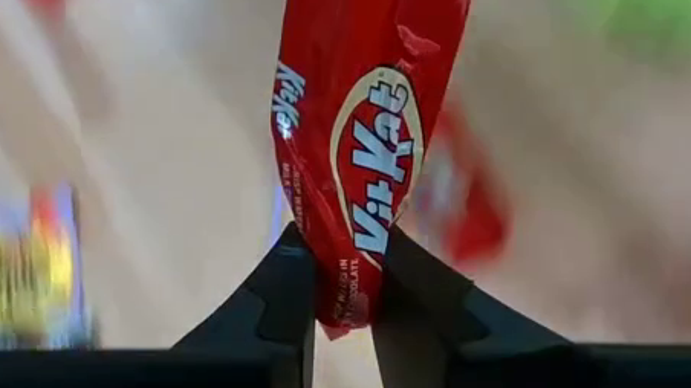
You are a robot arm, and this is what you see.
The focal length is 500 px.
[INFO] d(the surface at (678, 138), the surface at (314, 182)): 0.222 m
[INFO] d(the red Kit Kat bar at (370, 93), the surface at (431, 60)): 0.012 m
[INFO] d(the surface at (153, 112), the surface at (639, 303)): 0.270 m
